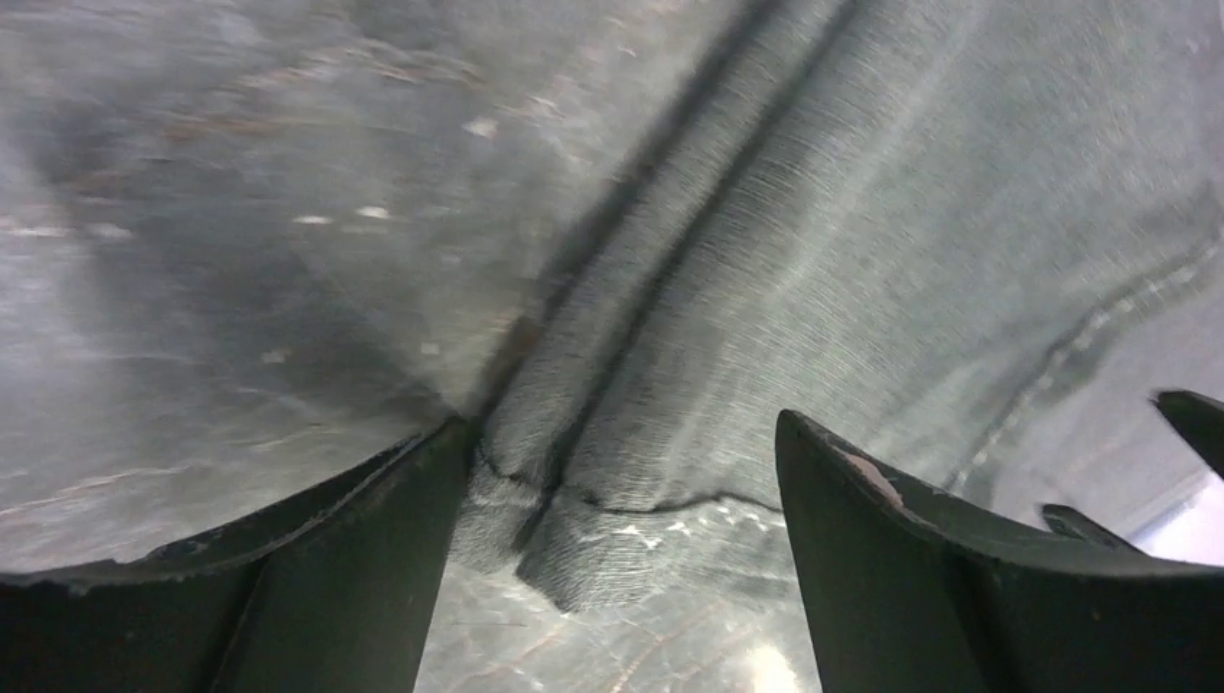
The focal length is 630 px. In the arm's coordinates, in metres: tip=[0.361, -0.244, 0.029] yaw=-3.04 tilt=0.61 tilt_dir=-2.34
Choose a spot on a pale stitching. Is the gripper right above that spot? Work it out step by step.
Pale stitching: at (1179, 277)
Where the gripper would land: (579, 388)
Error right in the image ≈ 0.344 m
Error up in the image ≈ -0.038 m (measured in the arm's xy plane; from this camera angle, the point appears above the landing spot)
Image right, in the arm's axes = (cos(yaw), sin(yaw)) = (cos(-3.04), sin(-3.04)) = (-0.995, -0.101)
Image up, in the arm's axes = (-sin(yaw), cos(yaw)) = (0.101, -0.995)
Move = error right · image right + error up · image up = 0.344 · (-0.995, -0.101) + (-0.038) · (0.101, -0.995) = (-0.346, 0.003) m
New position = tip + move = (0.361, -0.244) + (-0.346, 0.003) = (0.015, -0.241) m
Length of the move = √((-0.346)² + 0.003²) = 0.346 m
Lined up (within 0.02 m)? 0.346 ≥ 0.02, so no
